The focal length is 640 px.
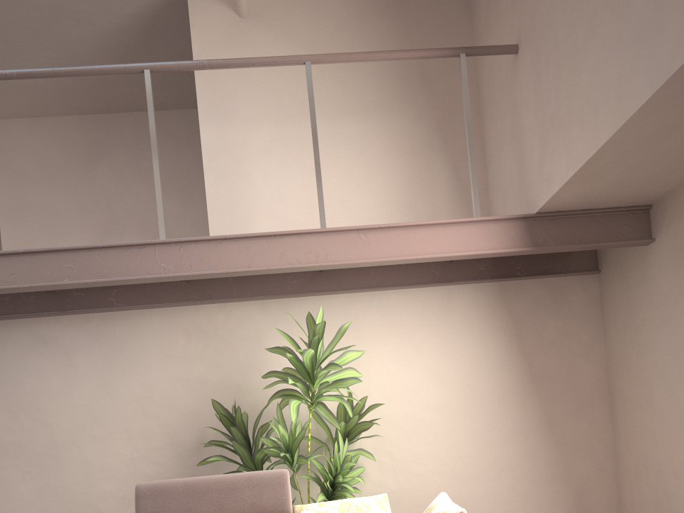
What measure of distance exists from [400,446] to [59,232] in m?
3.94

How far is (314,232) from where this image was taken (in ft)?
12.1

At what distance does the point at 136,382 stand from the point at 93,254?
95 centimetres

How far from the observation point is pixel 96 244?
361 cm

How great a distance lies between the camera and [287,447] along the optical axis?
3.41m

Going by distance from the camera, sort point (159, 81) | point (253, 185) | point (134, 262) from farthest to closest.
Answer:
1. point (159, 81)
2. point (253, 185)
3. point (134, 262)

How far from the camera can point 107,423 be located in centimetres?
406

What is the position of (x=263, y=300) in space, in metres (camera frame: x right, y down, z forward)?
(-0.52, 0.28, 4.32)

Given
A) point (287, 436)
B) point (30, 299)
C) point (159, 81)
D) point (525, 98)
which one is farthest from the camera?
point (159, 81)

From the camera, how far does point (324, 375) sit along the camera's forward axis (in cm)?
366

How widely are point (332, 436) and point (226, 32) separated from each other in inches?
111

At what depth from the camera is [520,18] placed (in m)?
4.02

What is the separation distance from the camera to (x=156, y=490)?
310cm

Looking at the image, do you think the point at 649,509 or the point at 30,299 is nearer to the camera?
the point at 649,509

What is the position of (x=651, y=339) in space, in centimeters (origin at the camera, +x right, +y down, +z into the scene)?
(183, 47, 376)

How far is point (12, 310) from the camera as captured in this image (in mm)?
4212

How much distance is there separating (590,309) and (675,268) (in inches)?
35.6

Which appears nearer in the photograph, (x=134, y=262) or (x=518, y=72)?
(x=134, y=262)

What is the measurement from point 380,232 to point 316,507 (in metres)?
1.56

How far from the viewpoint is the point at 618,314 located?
13.7 ft

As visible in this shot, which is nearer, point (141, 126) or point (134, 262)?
point (134, 262)

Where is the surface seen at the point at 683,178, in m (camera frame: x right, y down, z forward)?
(1.75, -0.39, 3.46)

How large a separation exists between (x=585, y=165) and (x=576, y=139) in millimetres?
141
